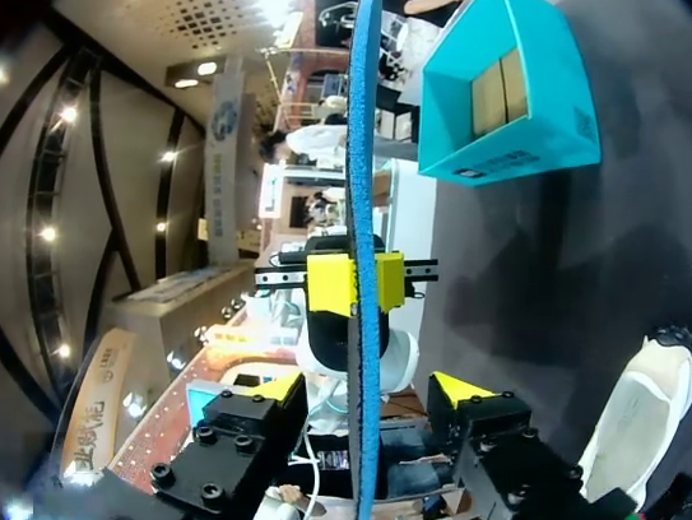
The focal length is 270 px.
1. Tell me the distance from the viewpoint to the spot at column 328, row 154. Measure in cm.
Roughly 169.9 cm.
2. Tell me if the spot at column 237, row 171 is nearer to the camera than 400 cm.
No
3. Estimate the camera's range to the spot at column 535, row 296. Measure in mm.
Approximately 342 mm.
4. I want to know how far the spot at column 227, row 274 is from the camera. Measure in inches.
262.1 in.
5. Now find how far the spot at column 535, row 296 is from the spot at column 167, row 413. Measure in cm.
Just about 403.6 cm.
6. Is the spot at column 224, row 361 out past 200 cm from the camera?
Yes
